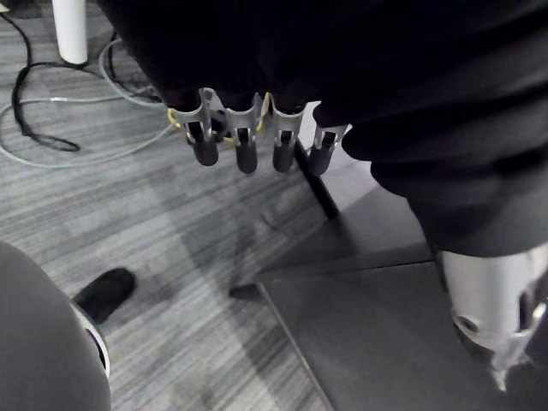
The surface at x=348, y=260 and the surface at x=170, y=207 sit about 0.52 m from each other.
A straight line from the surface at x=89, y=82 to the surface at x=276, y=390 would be 0.91 m long.
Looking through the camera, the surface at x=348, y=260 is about 0.29 m away.
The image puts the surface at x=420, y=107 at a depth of 0.05 m.
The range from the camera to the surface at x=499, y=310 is 0.07 m.
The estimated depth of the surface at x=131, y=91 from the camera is 0.69 m.
